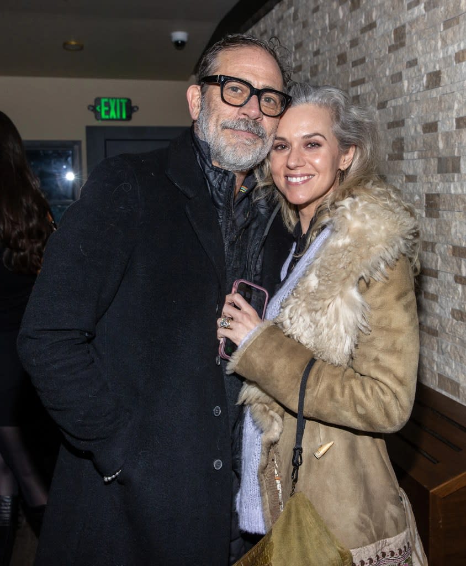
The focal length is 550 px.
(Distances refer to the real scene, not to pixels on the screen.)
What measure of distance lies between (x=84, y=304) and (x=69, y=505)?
0.55 metres

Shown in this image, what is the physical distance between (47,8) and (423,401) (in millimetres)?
3595

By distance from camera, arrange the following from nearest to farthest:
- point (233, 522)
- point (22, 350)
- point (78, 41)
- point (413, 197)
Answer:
point (22, 350), point (233, 522), point (413, 197), point (78, 41)

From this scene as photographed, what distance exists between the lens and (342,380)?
1358 millimetres

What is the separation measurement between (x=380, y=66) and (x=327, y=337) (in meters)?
1.35

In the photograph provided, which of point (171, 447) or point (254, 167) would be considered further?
point (254, 167)

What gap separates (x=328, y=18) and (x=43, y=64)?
3805 millimetres

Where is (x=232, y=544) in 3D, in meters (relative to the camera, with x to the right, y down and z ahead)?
(0.00, 0.82, 1.71)

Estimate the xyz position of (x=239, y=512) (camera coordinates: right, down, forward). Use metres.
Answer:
(0.02, 0.67, 1.60)

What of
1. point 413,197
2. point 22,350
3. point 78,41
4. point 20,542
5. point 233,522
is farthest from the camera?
point 78,41

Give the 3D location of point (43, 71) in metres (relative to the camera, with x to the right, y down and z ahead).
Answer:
(-1.99, -2.22, 5.76)

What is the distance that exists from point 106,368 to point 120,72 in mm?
5226

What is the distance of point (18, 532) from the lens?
2.85 m

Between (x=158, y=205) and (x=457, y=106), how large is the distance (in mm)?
1037

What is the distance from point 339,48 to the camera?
2.55 metres

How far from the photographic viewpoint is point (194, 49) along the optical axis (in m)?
5.04

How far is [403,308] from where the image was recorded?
134 cm

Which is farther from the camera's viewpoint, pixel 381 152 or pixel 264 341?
pixel 381 152

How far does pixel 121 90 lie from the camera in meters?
6.31

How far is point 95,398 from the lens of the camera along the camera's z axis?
1289 millimetres

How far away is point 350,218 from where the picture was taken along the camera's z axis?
142 cm

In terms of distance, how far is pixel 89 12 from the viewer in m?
3.95

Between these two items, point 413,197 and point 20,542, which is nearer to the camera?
point 413,197
